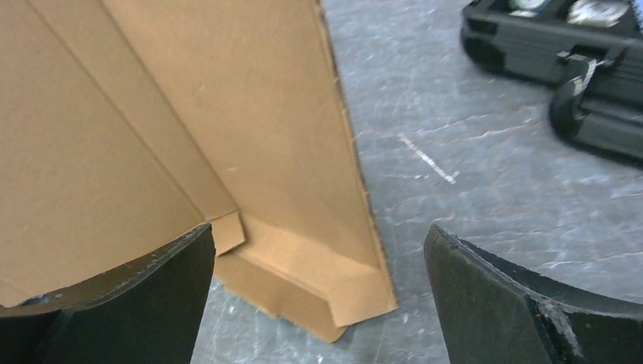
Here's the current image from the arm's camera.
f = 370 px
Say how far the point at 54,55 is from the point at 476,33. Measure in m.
~0.300 m.
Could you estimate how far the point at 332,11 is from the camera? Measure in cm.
~49.1 cm.
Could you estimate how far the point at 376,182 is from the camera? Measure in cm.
~29.3 cm.
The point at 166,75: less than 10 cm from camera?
No.
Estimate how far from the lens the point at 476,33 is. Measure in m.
~0.311 m.
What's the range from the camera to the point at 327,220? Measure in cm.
~22.5 cm.
